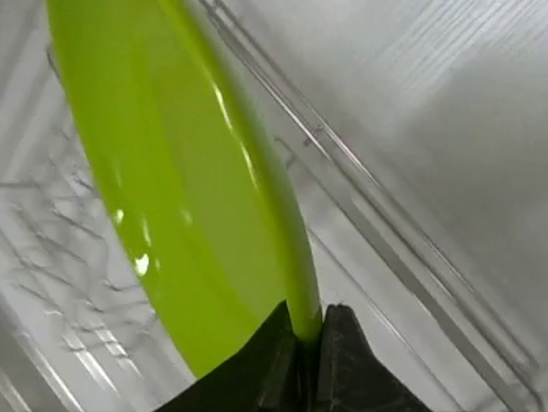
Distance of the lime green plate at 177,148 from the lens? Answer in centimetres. 20.5
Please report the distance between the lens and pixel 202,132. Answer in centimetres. 18.4
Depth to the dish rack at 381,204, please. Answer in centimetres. 39.7
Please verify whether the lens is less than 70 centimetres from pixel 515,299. Yes
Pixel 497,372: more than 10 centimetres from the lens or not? Yes
